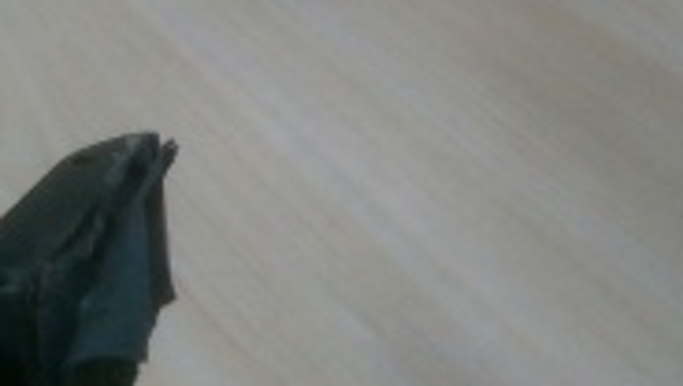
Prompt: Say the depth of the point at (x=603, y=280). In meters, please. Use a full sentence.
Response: Measured from the camera, the point at (x=603, y=280) is 0.168 metres away.

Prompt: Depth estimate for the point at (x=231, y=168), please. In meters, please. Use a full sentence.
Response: The distance between the camera and the point at (x=231, y=168) comes out to 0.191 metres.

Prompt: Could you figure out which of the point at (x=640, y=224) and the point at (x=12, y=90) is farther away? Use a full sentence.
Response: Between the point at (x=640, y=224) and the point at (x=12, y=90), the one lying at greater depth is the point at (x=12, y=90).

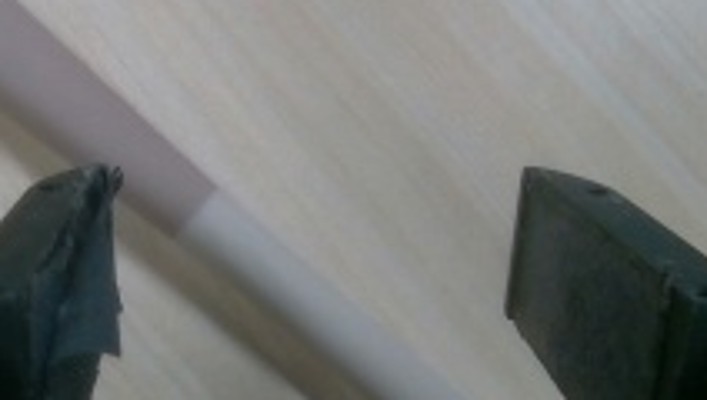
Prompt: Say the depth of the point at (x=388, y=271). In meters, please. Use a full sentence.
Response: Measured from the camera, the point at (x=388, y=271) is 0.178 metres away.

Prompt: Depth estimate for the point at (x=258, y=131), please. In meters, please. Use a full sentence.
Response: The distance between the camera and the point at (x=258, y=131) comes out to 0.179 metres.

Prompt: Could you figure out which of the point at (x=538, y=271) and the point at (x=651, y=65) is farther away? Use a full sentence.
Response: Between the point at (x=538, y=271) and the point at (x=651, y=65), the one lying at greater depth is the point at (x=651, y=65).

